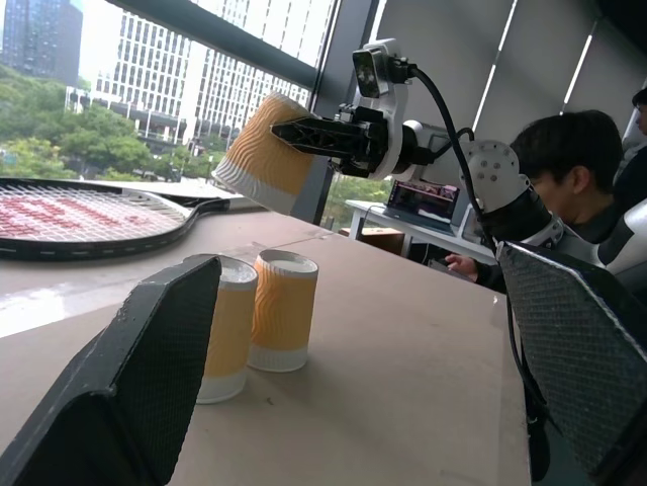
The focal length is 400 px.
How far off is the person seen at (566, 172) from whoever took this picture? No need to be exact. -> 91 cm.
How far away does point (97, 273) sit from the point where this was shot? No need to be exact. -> 40 cm.
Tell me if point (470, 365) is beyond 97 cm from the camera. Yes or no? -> No.
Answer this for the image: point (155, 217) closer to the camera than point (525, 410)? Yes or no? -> No.
